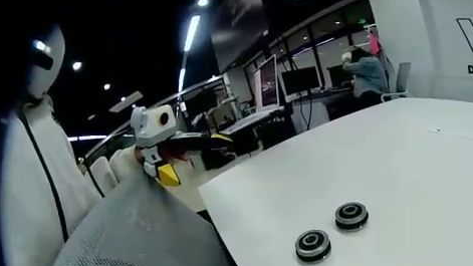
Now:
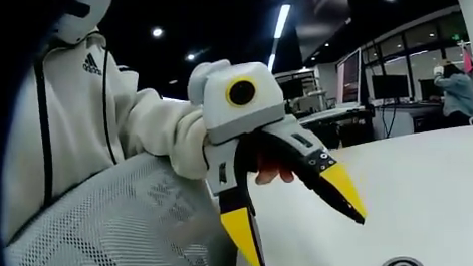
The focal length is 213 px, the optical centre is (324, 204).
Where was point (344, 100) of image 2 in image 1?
[264, 104]
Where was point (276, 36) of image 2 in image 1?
[186, 49]
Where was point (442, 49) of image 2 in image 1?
[348, 35]
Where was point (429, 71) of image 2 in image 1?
[337, 58]
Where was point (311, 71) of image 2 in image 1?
[221, 78]
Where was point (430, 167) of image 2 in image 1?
[350, 145]
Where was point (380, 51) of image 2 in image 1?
[286, 46]
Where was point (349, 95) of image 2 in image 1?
[269, 98]
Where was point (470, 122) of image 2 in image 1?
[382, 99]
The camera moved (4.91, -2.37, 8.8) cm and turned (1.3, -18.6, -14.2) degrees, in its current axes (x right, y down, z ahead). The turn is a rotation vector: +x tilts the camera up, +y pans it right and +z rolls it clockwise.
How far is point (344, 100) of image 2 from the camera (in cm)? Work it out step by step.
Same point in image 1: (264, 104)
Lens distortion: too large to triangulate
Depth by eye ≈ 84.8 cm
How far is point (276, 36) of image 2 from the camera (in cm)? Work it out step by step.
Same point in image 1: (186, 49)
Lens distortion: too large to triangulate
Depth by eye ≈ 280.1 cm
